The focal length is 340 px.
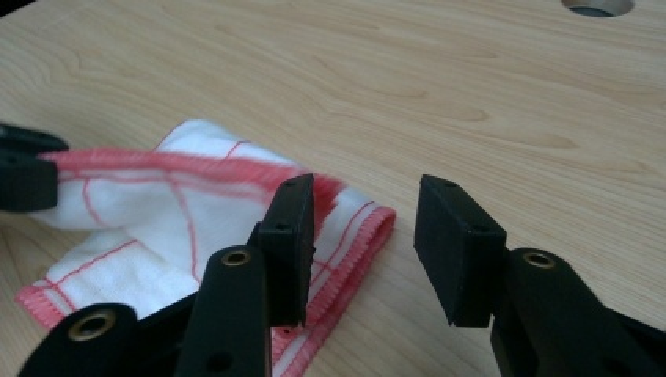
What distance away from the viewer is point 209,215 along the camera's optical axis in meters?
0.139

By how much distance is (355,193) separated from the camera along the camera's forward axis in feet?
0.571

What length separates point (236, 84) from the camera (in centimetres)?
26.5

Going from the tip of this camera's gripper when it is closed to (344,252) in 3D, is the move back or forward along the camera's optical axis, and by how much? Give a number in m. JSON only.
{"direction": "forward", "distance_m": 0.047}

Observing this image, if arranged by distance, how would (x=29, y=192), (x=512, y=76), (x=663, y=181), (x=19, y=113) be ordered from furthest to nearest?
1. (x=19, y=113)
2. (x=512, y=76)
3. (x=663, y=181)
4. (x=29, y=192)

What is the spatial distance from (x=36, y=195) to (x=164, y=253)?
5.5 cm

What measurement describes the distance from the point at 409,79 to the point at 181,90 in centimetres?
17.6

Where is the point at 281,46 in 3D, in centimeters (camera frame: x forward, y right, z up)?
(28.8, -4.3, 12.0)

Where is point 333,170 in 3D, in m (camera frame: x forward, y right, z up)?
(0.202, 0.001, 0.010)

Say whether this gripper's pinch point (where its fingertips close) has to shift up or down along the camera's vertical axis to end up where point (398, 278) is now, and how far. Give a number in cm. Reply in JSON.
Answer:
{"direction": "down", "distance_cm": 3.6}

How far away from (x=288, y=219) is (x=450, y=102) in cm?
18.2

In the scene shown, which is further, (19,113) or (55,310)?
(19,113)

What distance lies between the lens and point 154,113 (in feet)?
0.838

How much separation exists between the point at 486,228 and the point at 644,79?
0.760ft

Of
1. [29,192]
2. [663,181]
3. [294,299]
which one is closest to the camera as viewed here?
[294,299]

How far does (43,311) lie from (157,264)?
0.052m

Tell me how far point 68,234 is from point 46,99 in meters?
0.159

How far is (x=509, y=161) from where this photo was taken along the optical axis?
191 mm

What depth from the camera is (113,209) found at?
146 millimetres

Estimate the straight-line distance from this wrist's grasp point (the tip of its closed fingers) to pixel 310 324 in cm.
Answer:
6.6

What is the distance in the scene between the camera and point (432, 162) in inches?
7.75

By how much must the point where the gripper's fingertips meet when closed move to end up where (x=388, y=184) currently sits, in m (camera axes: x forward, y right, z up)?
(0.079, 0.023, 0.009)

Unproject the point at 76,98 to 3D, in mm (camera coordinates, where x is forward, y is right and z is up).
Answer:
(281, -212, 75)

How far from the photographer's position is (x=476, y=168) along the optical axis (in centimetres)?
19.1

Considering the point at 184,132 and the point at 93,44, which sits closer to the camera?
the point at 184,132

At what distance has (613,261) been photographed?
0.152 meters

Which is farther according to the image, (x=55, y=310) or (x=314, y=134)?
(x=314, y=134)
